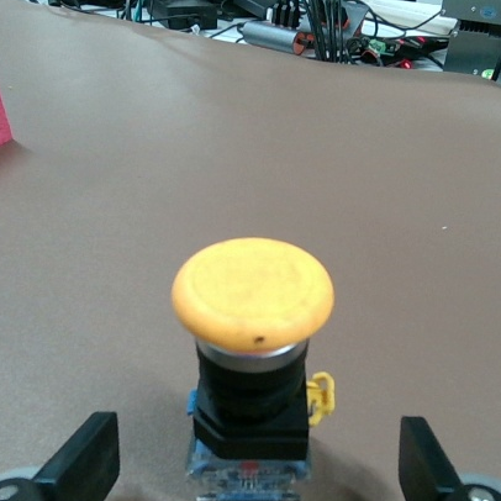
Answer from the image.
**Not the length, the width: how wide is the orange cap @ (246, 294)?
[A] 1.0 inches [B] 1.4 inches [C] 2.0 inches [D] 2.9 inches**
B

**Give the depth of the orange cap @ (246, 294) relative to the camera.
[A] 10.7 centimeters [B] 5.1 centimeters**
A

